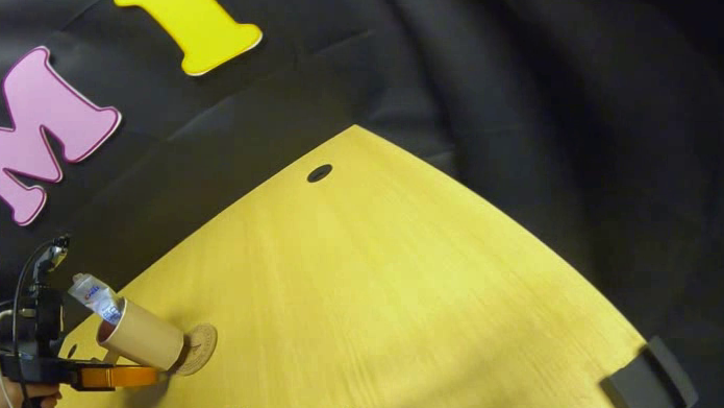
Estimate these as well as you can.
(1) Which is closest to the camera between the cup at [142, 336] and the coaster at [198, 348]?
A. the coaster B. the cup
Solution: B
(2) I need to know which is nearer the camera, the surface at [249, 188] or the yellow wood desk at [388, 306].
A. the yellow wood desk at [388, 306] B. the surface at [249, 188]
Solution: A
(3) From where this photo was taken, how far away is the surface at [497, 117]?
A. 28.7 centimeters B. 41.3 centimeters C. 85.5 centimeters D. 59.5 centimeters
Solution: D
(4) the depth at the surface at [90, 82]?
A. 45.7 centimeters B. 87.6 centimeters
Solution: A
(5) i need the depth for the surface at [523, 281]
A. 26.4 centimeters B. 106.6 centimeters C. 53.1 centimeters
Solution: A
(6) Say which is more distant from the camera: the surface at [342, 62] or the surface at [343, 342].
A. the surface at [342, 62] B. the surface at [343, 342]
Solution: A
